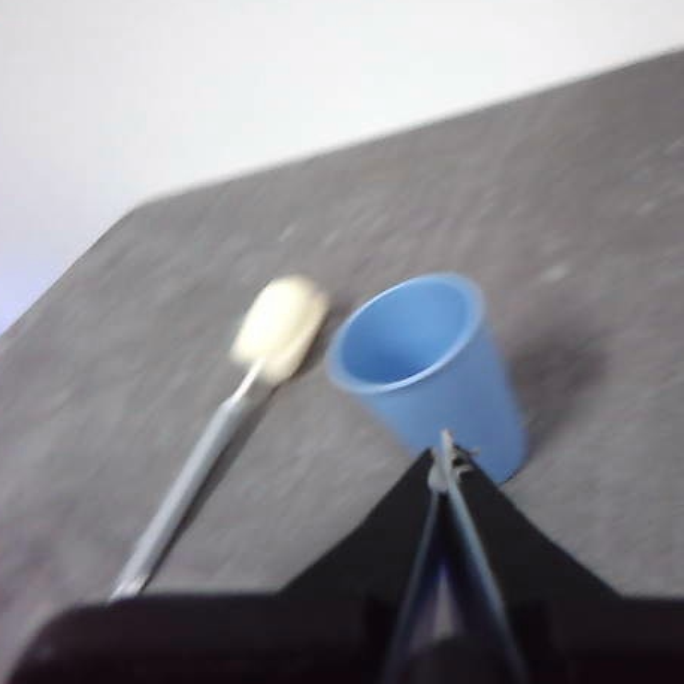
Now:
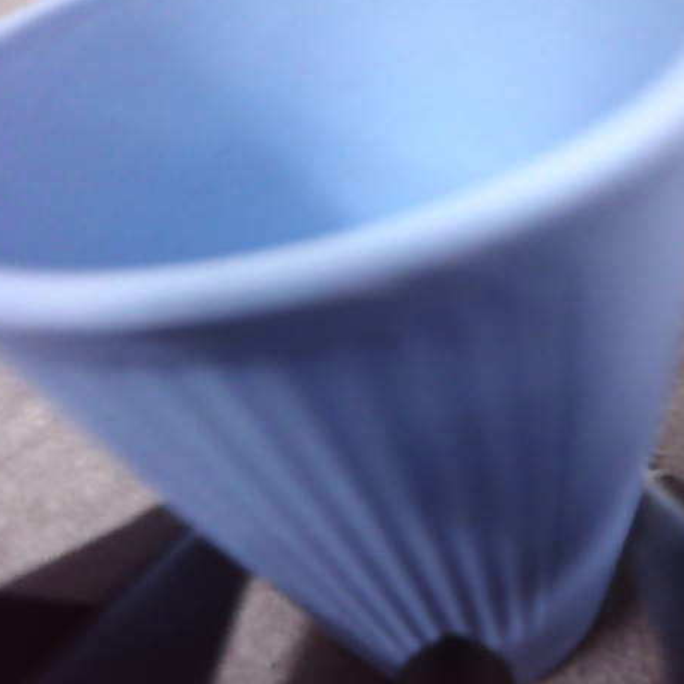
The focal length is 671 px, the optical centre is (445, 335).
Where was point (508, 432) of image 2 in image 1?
[458, 399]
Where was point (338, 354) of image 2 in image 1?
[423, 390]
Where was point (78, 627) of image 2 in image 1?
on the gripper
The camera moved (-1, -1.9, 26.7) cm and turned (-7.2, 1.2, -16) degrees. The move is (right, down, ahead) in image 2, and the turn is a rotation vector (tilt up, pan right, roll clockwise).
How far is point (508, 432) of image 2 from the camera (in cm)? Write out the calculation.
Match in image 1: (458, 399)
Lens distortion: small
With the camera's turn undone = (458, 399) rotated by (7.2, -1.2, 16) degrees = (438, 315)
Disparity in y = 315 - 432 = -117 px
Pixels from centre = 315 - 335 = -20 px
Depth = (focal length * move down - pixels from centre * move ahead) / disparity = (671 * (-1.9) - (-20) * 26.7) / (-117) = (-1274.9 - (-534)) / (-117) = -740.9 / (-117) = 6.3 cm
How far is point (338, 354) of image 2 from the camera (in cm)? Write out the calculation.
Match in image 1: (423, 390)
Lens distortion: small
With the camera's turn undone = (423, 390) rotated by (7.2, -1.2, 16) degrees = (407, 296)
Disparity in x = 407 - 338 = 69 px
Pixels from centre = 407 - 445 = -38 px
Depth = (focal length * move right - pixels from centre * move ahead) / disparity = (671 * (-1) - (-38) * 26.7) / 69 = (-671 - (-1014.6)) / 69 = 343.6 / 69 = 5.0 cm
